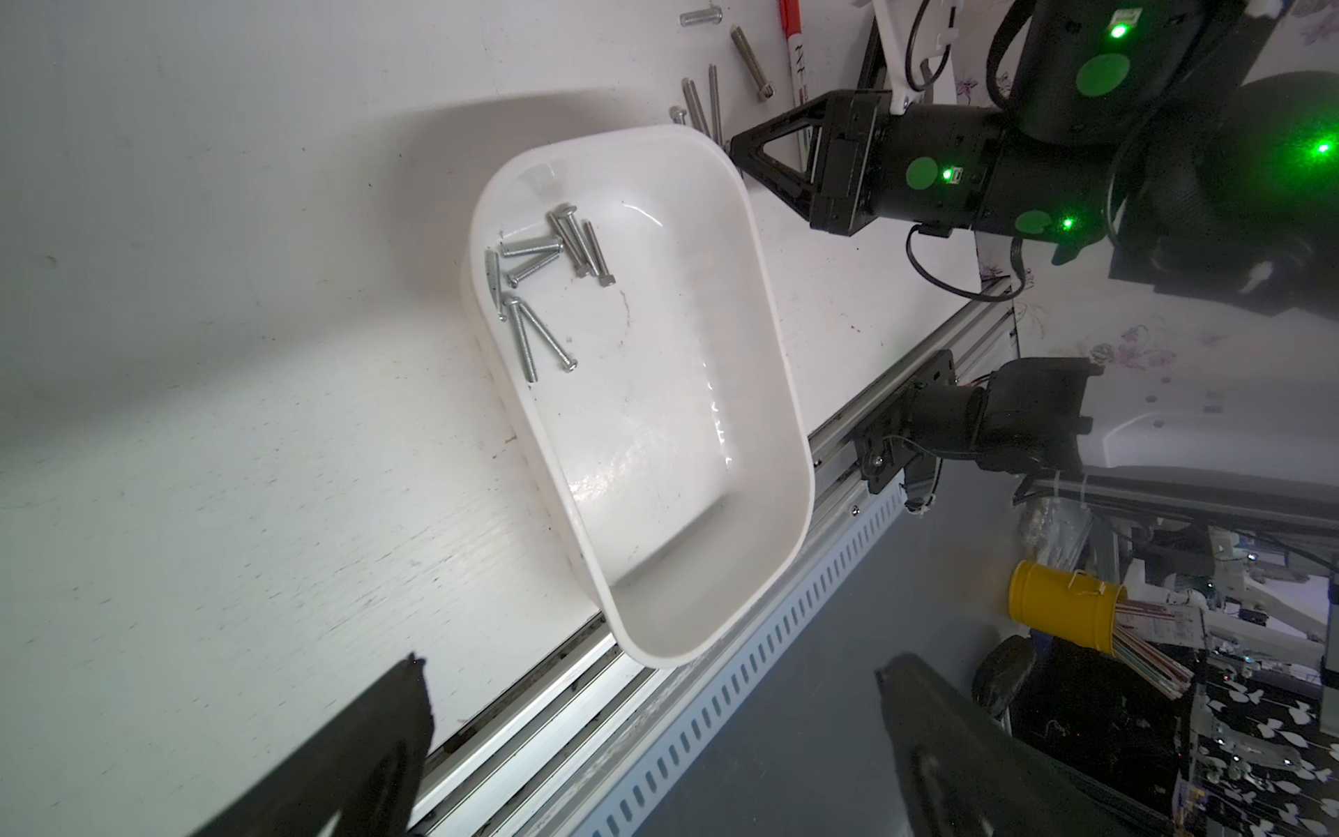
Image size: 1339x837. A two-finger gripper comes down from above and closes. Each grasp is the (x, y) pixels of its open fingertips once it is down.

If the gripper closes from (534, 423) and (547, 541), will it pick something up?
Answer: No

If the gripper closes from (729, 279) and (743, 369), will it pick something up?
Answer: No

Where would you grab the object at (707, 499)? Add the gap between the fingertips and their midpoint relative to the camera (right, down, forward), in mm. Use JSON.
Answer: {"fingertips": [[506, 503], [569, 455]], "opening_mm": 36, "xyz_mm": [-58, 29, 221]}

